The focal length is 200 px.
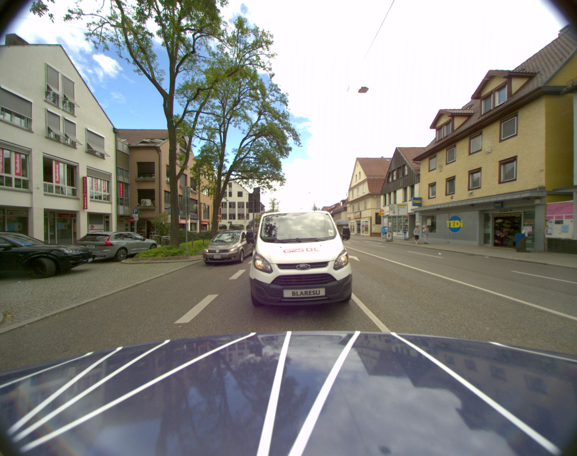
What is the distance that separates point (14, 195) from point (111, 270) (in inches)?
449

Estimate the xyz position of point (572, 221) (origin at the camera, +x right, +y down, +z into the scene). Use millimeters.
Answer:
(13743, -414, 9830)

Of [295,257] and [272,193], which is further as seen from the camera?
[272,193]

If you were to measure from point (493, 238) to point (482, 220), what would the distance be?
1843mm

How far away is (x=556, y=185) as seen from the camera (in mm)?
10923

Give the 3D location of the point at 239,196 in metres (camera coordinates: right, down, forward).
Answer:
(-14.76, -9.92, 59.40)

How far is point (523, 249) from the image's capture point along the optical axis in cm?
1125

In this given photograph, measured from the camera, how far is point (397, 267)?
25.9 feet

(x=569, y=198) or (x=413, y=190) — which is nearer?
(x=569, y=198)

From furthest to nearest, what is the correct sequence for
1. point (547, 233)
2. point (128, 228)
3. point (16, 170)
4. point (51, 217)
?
point (128, 228) > point (51, 217) > point (16, 170) > point (547, 233)

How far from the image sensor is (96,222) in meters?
21.3

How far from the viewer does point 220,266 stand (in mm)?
9481

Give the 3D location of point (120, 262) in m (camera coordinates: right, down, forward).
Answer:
(-9.35, 1.76, 11.17)

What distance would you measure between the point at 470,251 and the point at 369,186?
23.3 meters

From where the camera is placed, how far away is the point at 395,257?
1060 centimetres

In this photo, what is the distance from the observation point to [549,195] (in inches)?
428

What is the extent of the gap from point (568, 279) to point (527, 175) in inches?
345

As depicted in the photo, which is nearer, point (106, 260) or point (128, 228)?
point (106, 260)

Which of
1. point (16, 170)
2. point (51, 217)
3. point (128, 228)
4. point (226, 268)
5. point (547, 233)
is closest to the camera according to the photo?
point (226, 268)

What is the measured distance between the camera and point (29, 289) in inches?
255

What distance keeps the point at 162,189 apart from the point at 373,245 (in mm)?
24425

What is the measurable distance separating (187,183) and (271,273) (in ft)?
105

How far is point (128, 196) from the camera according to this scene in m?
24.0
